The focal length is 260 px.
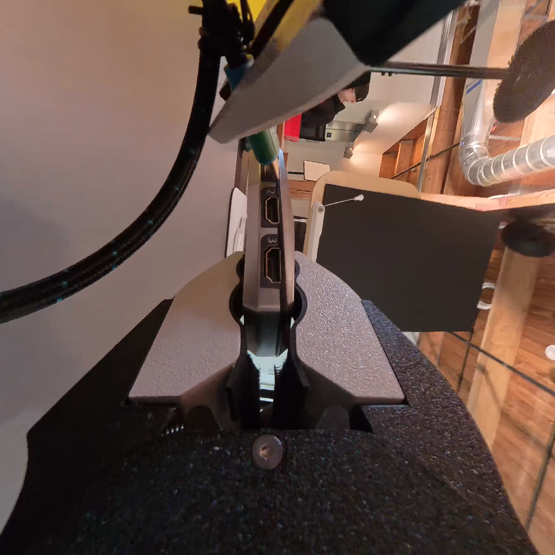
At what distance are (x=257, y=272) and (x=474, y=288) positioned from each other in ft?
2.34

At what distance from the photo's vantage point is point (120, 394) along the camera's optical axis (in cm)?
6.3

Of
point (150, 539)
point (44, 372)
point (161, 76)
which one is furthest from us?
point (161, 76)

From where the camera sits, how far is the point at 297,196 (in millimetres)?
2726

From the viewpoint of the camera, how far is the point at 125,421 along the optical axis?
2.29 inches

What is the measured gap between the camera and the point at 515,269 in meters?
2.83

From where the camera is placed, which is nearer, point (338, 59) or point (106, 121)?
point (338, 59)

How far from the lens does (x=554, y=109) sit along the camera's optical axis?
255.0 centimetres

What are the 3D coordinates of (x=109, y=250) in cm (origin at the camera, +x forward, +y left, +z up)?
(7.2, 4.7, 0.8)

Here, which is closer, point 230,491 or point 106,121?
point 230,491

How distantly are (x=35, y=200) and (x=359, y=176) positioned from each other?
0.50 m

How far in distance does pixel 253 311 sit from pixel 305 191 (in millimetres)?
2790

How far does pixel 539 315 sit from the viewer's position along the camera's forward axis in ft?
8.98

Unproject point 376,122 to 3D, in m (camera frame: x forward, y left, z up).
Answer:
(4.607, -1.751, 2.768)

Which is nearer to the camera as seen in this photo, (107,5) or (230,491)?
(230,491)

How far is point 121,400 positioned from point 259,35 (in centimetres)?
11.3

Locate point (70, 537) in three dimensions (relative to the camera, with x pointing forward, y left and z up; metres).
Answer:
(0.040, 0.032, -0.040)

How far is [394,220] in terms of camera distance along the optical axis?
0.53 m

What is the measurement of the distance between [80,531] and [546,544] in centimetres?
419.8

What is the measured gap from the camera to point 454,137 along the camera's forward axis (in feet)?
12.95

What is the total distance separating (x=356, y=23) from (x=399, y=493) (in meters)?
0.09

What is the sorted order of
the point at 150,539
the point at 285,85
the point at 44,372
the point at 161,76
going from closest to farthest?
the point at 150,539
the point at 285,85
the point at 44,372
the point at 161,76

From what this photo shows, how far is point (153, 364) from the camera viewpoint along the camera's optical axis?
71 mm
